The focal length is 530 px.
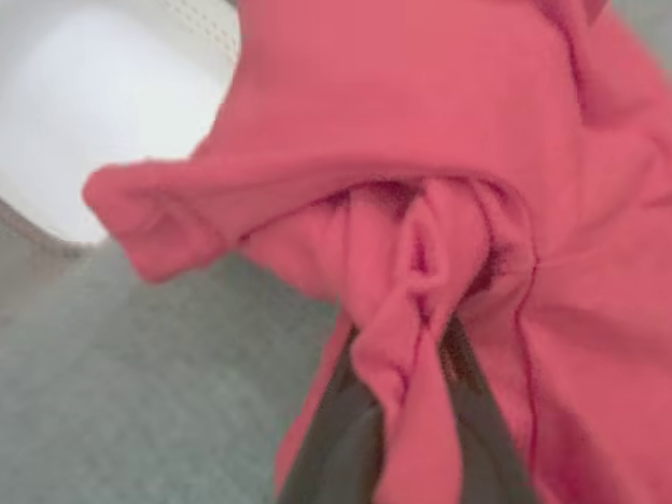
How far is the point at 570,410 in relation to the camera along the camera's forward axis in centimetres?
11.1

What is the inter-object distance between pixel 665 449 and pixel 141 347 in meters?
0.126

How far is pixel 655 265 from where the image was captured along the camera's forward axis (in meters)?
0.126

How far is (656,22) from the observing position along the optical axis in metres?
0.172

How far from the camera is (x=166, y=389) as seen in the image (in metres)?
0.131

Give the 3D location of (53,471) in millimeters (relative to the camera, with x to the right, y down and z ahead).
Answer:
(-64, 50, 126)

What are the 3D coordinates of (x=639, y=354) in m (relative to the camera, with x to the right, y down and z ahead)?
(0.072, 0.025, 0.117)

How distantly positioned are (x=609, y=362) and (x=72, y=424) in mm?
128

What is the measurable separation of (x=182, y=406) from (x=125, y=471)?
0.060 ft

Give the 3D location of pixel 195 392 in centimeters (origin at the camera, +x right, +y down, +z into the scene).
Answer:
(-3.3, 3.4, 13.0)

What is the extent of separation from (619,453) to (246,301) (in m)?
0.096

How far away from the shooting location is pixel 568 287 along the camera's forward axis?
0.394 ft

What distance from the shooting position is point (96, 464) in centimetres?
12.6

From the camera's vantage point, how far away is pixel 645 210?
133 millimetres

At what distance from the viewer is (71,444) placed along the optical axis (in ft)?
0.419

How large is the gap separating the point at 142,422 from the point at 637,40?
182 mm

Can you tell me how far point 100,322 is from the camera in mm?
138
